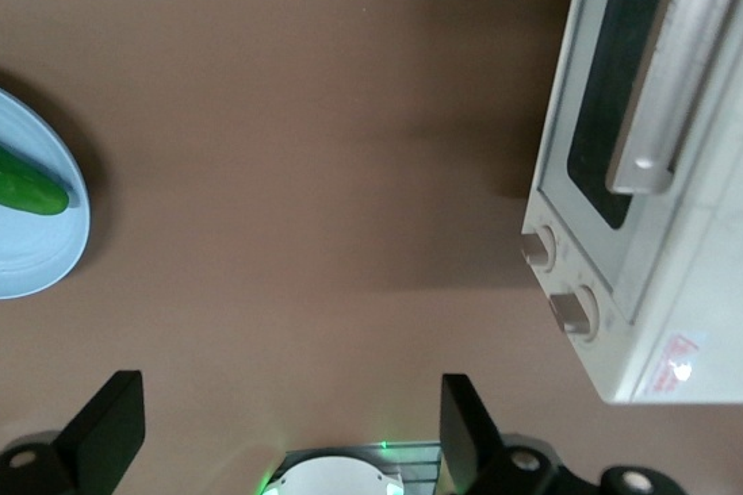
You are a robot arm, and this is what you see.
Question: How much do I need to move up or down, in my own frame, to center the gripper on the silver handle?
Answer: Up 11.1 centimeters

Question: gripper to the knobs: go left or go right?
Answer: Right

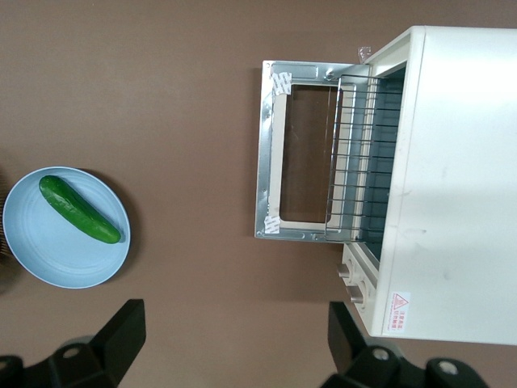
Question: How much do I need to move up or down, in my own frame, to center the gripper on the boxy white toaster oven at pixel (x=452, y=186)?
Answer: Up 3.8 centimeters

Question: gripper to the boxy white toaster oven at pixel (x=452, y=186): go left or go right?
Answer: Right

